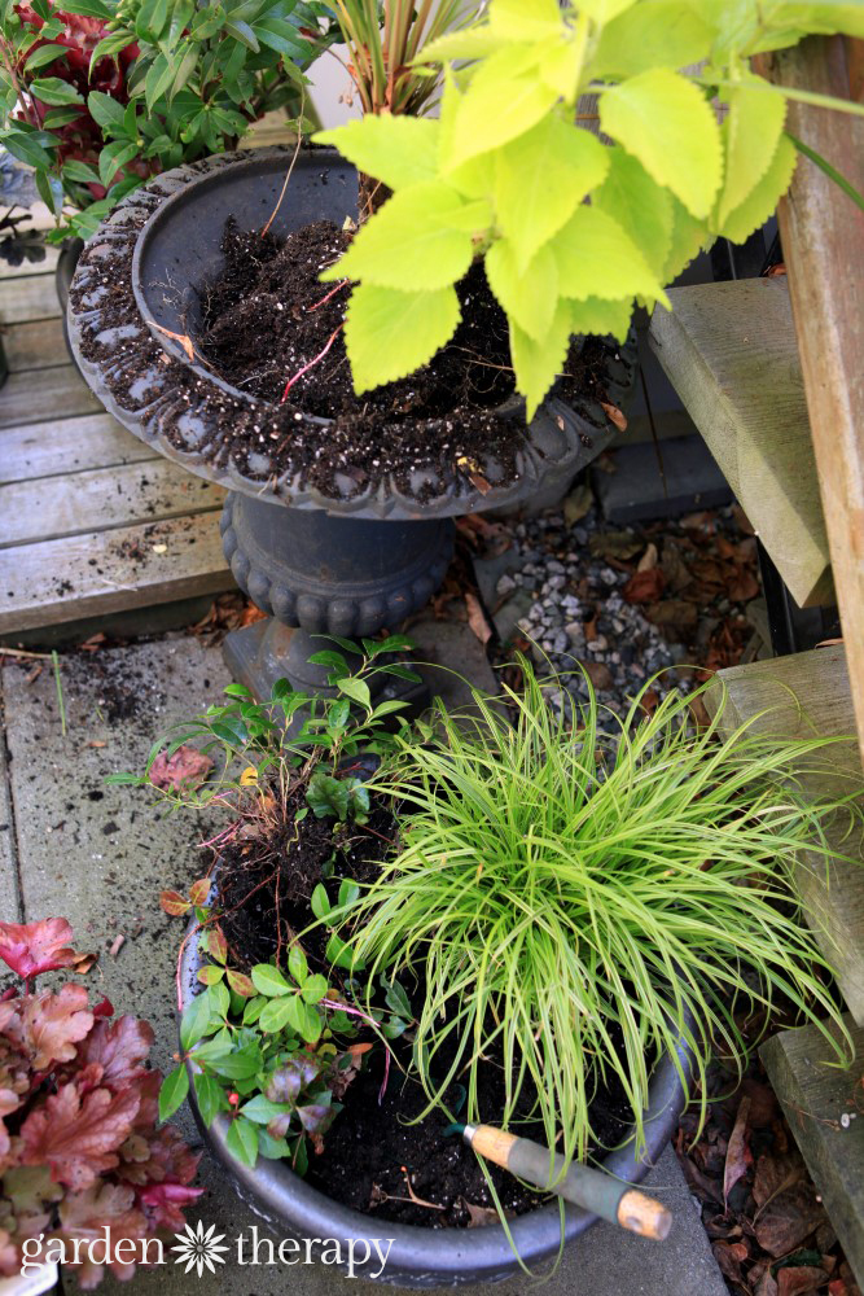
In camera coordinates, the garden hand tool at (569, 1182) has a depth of 991 mm.
